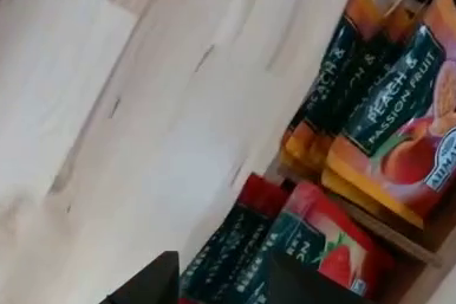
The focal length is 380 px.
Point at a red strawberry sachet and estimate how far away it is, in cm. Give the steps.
Position in the image: (227, 252)
Edges: (206, 243), (241, 267)
Apparent size = √((241 − 206)² + (267 − 243)²) = 42 px
Real size ≈ 1.6 cm
Distance from the camera = focal length × real size ÷ apparent size = 380 × 1.6 ÷ 42 = 14.5 cm
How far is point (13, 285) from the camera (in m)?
0.24
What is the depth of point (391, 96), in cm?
12.7
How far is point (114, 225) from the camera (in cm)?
22.1
